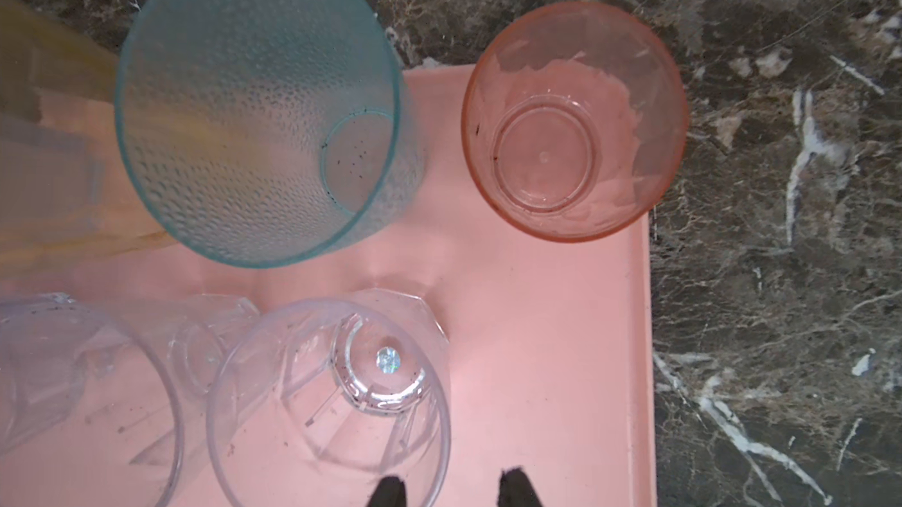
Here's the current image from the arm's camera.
quick check: the tray at (x=559, y=402) left or right of the tool tip
Options: left | right
right
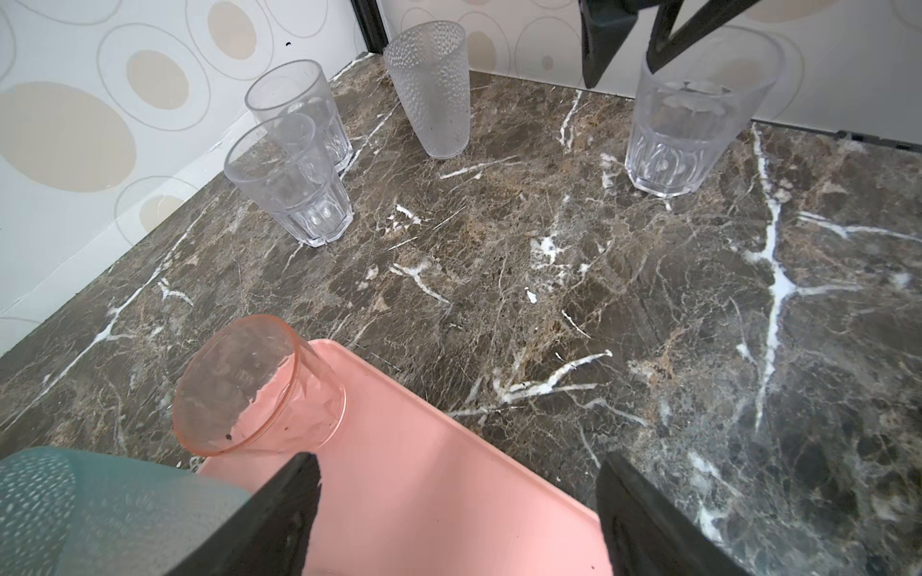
quick check: the frosted dimpled tumbler at (x=431, y=90) left or right of the tool tip
Options: right | left
left
